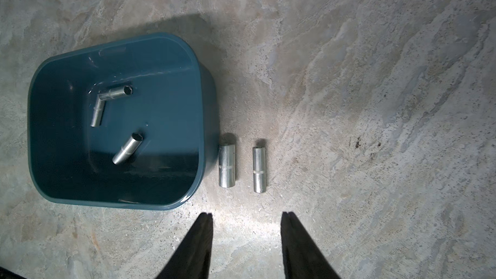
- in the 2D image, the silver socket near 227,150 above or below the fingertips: above
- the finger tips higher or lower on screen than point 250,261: higher
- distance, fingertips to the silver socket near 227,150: 117 mm
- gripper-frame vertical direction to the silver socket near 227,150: down
